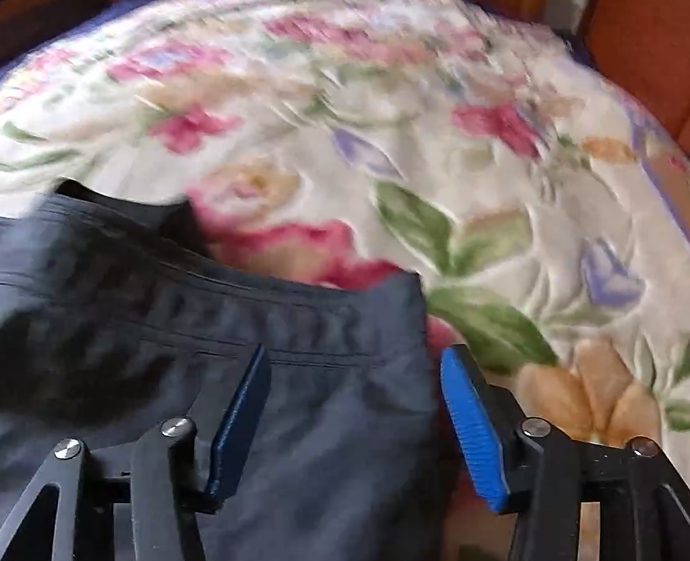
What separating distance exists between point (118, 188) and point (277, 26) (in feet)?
1.910

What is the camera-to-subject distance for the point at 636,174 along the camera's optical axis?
1.325ft

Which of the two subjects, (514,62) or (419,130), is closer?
(419,130)

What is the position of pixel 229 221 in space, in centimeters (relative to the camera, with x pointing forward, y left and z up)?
(29.8, 9.0, 4.5)

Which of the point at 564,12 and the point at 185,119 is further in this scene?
the point at 564,12

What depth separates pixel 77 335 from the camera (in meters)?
0.168

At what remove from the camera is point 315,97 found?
1.500 ft

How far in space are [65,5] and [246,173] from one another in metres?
1.487

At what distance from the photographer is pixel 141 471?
0.062 meters

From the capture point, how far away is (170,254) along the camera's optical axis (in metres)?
0.216

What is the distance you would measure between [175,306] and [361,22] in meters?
0.851

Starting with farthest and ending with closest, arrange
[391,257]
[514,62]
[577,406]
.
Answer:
[514,62] → [391,257] → [577,406]

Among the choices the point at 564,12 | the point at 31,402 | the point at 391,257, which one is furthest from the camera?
the point at 564,12

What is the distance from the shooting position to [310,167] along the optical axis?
356 mm

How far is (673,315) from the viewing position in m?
0.271

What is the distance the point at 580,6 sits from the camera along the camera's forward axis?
118.5 cm

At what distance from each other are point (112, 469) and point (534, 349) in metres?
0.254

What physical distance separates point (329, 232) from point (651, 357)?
0.934ft

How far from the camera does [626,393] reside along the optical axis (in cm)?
22.5

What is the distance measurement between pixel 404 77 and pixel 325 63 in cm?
12.5

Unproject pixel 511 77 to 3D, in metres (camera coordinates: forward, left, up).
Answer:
(0.624, -0.312, 0.376)

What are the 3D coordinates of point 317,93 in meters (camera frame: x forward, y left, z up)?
(0.466, 0.036, 0.238)

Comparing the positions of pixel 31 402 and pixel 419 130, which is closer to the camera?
pixel 31 402
